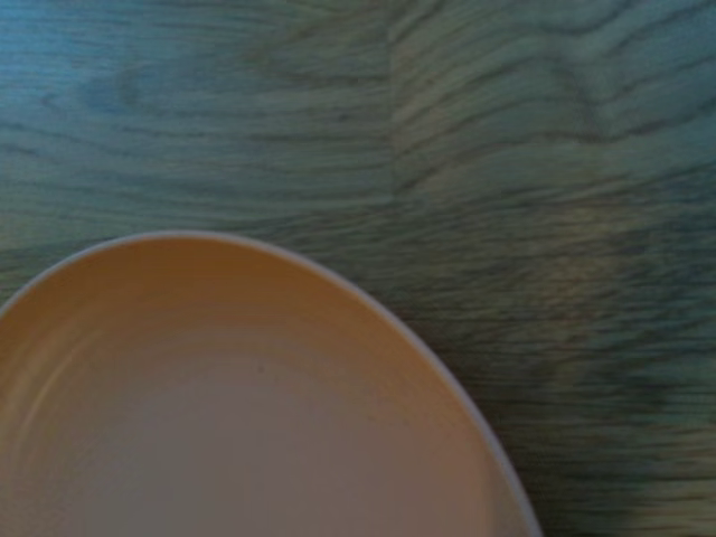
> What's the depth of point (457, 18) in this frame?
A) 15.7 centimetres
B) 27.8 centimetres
A
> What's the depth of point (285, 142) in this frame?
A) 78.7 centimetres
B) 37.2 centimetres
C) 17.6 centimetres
C
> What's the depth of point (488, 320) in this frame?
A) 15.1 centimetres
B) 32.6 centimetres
A
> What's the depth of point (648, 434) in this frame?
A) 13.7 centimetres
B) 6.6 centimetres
A
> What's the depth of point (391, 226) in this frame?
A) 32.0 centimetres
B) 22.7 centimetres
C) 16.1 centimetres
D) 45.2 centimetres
C
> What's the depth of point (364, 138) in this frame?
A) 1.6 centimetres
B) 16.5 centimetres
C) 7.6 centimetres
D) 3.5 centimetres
B
